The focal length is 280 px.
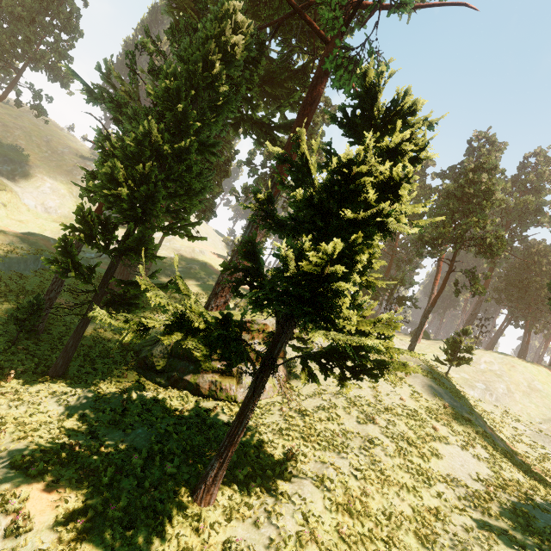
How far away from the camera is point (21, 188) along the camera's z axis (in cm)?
4953

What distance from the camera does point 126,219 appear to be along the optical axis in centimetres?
1577

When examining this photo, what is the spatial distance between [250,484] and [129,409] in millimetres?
7610

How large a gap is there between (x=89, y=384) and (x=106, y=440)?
19.5 ft

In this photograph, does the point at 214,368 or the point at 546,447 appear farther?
the point at 546,447

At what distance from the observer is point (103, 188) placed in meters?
14.4

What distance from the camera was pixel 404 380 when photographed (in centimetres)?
2073

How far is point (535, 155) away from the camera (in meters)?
54.3

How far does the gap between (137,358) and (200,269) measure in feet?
97.2

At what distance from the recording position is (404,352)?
9375 millimetres

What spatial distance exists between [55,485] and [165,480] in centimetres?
330

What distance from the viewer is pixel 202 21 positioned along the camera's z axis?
2064 cm

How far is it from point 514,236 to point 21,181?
3916 inches

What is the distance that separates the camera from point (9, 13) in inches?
1681

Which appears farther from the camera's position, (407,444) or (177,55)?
(177,55)

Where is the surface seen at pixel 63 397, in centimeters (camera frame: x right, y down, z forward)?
(-1081, 621, 1404)

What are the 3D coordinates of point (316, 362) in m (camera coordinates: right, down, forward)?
(1.47, 3.14, 9.91)

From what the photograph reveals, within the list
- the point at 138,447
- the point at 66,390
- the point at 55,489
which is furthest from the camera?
the point at 66,390

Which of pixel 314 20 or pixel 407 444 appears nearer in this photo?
pixel 407 444

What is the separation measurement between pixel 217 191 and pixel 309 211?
1200 inches

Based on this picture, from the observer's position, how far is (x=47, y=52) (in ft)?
149

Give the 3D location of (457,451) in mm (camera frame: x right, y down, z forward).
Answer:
(10131, 9796, 15328)

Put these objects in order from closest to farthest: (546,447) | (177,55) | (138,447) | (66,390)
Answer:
(138,447) < (66,390) < (177,55) < (546,447)
